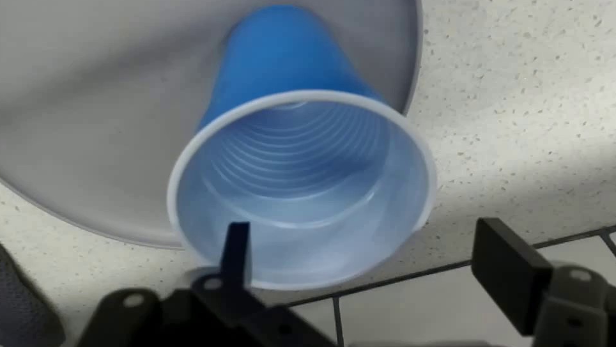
How far away from the viewer does the spot at pixel x=92, y=66 sit in m? Round it. 0.25
How far away from the viewer does the cup at pixel x=282, y=55 sit in m? Round it. 0.17
How far away from the viewer does the spot at pixel x=413, y=46 sit in m? Round it. 0.24
How far away from the viewer does the spot at pixel x=292, y=239 sit in m? Round it. 0.21
How far away from the viewer does the spot at pixel x=277, y=31 sit in m? Round it. 0.20
How far away from the viewer does the spot at pixel x=94, y=172 sit in m? Round it. 0.29
